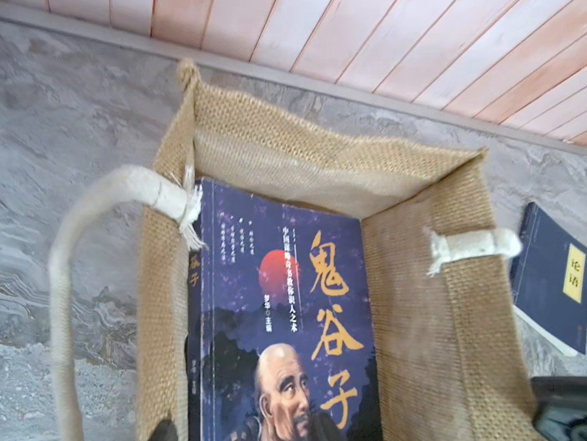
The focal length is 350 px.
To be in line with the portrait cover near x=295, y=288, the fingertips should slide 1.4 inches right.
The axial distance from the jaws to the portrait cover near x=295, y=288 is 5.4 inches.
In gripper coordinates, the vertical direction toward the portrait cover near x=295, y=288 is down.
